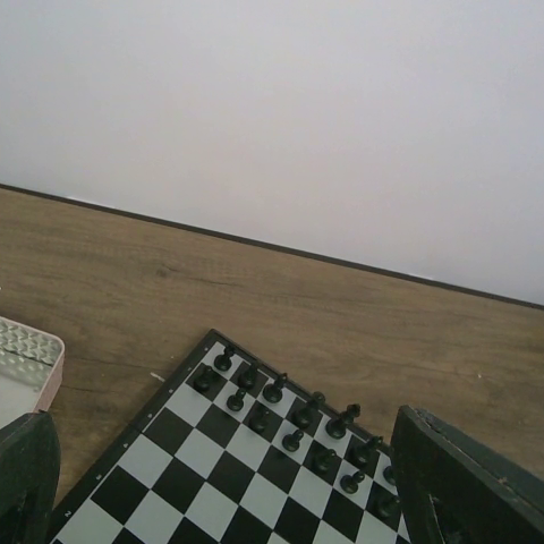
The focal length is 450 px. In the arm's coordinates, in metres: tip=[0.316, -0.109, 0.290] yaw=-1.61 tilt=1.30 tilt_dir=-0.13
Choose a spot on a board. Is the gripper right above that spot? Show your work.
Board: at (187, 476)
Going straight down, the gripper lands: below the picture
Error right in the picture ≈ 0.053 m
Error up in the picture ≈ 0.110 m
Picture right, in the arm's axes = (cos(yaw), sin(yaw)) = (cos(-1.61), sin(-1.61)) = (-0.039, -0.999)
Picture up, in the arm's axes = (-sin(yaw), cos(yaw)) = (0.999, -0.039)
Move = error right × picture right + error up × picture up = 0.053 × (-0.039, -0.999) + 0.110 × (0.999, -0.039) = (0.108, -0.057) m
Goal = tip + move = (0.316, -0.109) + (0.108, -0.057) = (0.424, -0.166) m
Distance to move = √(0.108² + (-0.057)²) = 0.122 m
Lined up (within 0.02 m)? 0.122 ≥ 0.02, so no
